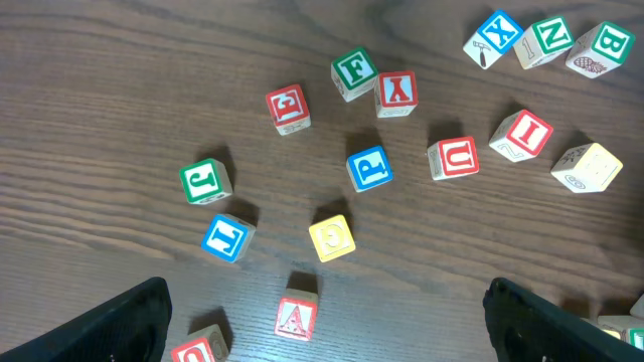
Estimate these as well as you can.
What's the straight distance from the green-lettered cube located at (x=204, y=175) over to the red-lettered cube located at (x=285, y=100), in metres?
around 0.091 metres

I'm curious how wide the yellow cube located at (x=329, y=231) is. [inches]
around 1.2 inches

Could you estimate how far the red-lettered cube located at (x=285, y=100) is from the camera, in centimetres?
around 27.2 centimetres

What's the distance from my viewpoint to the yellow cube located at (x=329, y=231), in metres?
around 0.262 metres

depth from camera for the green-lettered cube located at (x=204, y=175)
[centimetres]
around 26.6 centimetres

